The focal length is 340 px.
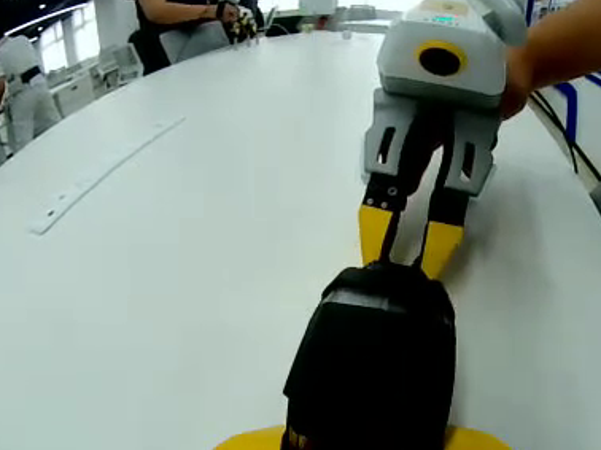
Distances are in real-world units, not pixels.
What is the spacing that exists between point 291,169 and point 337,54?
775 mm

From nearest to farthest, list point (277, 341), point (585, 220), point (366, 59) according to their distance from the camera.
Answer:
1. point (277, 341)
2. point (585, 220)
3. point (366, 59)

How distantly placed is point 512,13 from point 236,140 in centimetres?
34.5

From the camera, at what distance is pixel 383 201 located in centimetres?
20.1

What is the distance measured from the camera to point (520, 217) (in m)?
0.253

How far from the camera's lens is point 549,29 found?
0.202 meters

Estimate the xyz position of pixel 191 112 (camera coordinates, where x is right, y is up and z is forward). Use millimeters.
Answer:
(-201, 203, 560)

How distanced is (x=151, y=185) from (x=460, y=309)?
1.079 ft

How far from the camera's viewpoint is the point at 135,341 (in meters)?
0.190

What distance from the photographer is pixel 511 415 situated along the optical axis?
0.410ft

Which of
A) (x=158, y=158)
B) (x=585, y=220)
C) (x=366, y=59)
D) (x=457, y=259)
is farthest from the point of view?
(x=366, y=59)

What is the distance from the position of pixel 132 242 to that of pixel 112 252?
0.022m

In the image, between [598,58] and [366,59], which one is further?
[366,59]

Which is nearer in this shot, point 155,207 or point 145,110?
point 155,207

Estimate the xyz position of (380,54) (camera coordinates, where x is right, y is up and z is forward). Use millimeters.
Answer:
(41, 101, 175)

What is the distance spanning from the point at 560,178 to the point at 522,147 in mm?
84

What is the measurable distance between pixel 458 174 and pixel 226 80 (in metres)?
0.709

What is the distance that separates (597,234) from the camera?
0.739ft

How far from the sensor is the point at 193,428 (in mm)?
143

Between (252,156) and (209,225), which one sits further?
(252,156)

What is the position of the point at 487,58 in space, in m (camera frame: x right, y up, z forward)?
(0.093, 0.095, 0.144)

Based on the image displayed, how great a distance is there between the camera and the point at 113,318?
0.206 meters

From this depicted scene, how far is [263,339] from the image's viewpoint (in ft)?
0.605
